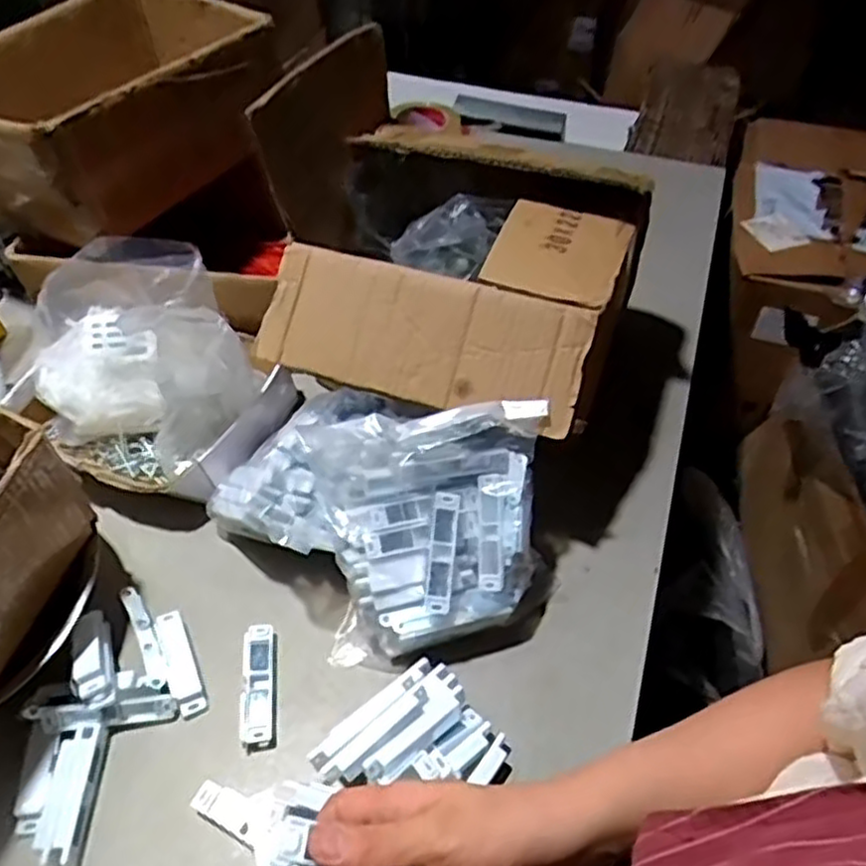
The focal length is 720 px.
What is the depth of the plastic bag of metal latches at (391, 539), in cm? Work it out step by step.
Edge pixels: (207, 509), (531, 509)
Real size ≈ 27.8 cm
Size in pixels = 531 - 207 = 324 px
Distance = focal length × real size / size in pixels = 720 × 27.8 / 324 = 61.8 cm
